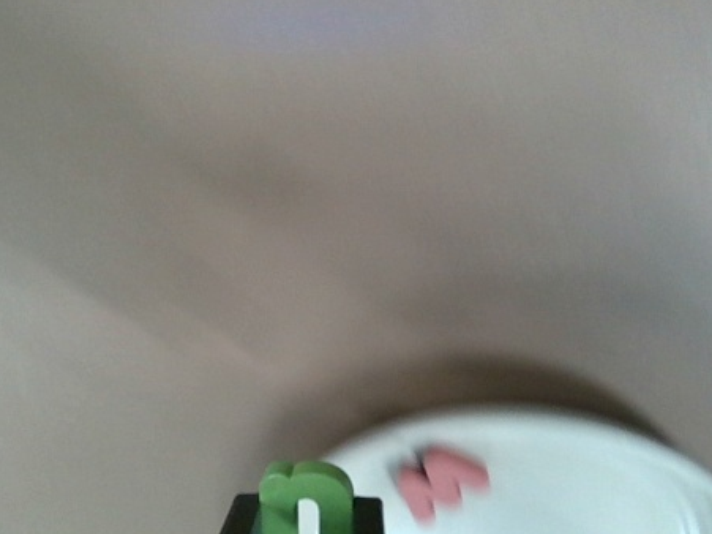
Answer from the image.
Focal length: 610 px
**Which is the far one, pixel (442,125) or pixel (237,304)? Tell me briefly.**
Farther: pixel (237,304)

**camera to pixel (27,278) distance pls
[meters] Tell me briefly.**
I'd say 0.217 metres.

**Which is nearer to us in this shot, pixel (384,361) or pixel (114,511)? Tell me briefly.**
Pixel (384,361).

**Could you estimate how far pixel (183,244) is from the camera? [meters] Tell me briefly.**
Estimated at 0.205 metres.

